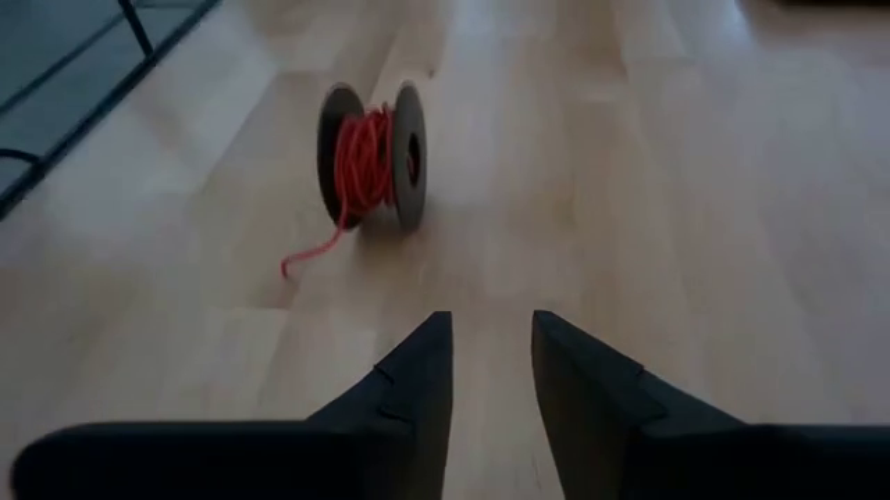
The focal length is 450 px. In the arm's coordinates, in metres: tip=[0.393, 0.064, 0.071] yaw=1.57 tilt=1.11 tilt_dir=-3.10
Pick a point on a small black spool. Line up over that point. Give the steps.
Small black spool: pixel (341, 106)
Where the gripper would land: (497, 438)
Error right in the picture ≈ -0.060 m
Error up in the picture ≈ 0.125 m
Picture right, in the arm's axes = (cos(yaw), sin(yaw)) = (cos(1.57), sin(1.57)) = (0.001, 1.000)
Picture up, in the arm's axes = (-sin(yaw), cos(yaw)) = (-1.000, 0.001)
Move = error right × picture right + error up × picture up = -0.060 × (0.001, 1.000) + 0.125 × (-1.000, 0.001) = (-0.125, -0.060) m
Goal = tip + move = (0.393, 0.064) + (-0.125, -0.060) = (0.268, 0.004) m
Distance to move = √((-0.125)² + (-0.060)²) = 0.139 m
Lined up before the move (within 0.02 m)? 0.139 ≥ 0.02, so no
